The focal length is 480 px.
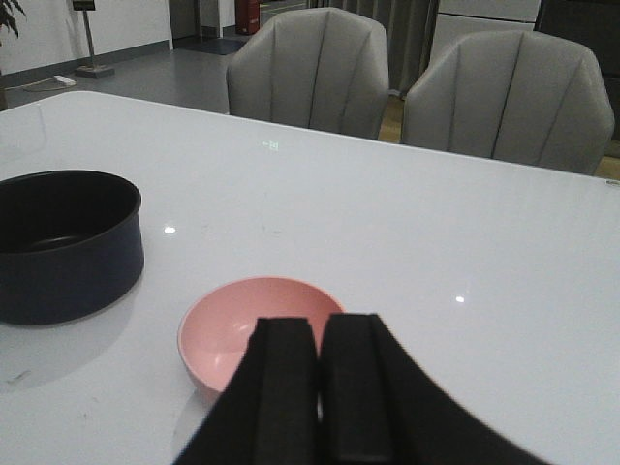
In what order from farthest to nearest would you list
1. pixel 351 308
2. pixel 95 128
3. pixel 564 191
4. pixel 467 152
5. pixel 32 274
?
pixel 467 152 > pixel 95 128 > pixel 564 191 > pixel 351 308 > pixel 32 274

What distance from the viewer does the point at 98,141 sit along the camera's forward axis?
0.841 meters

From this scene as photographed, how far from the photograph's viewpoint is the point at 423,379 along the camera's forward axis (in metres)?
0.091

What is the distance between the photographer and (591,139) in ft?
3.480

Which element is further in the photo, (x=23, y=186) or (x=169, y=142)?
(x=169, y=142)

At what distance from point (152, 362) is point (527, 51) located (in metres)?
1.148

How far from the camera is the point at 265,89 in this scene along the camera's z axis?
1398 mm

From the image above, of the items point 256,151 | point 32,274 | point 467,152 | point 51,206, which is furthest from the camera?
point 467,152

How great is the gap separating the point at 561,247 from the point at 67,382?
0.566 meters

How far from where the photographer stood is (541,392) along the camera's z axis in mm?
403

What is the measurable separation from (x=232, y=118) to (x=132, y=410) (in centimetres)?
70.9

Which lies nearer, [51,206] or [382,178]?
[51,206]

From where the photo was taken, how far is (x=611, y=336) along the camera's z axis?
0.467 m

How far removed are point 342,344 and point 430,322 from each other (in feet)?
1.286

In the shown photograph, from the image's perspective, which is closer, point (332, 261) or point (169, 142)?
point (332, 261)

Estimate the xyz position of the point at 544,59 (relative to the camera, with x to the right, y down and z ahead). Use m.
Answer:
(0.568, -0.387, 1.151)

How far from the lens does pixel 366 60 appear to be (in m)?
1.276

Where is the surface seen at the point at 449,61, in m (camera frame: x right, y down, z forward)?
(0.355, -0.398, 1.196)

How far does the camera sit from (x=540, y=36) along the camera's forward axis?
1180mm

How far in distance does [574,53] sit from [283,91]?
75.2cm

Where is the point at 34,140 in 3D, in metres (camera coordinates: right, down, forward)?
(-0.470, -0.138, 0.828)

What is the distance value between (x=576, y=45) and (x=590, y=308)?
0.887 meters

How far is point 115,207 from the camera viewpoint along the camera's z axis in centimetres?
55.1
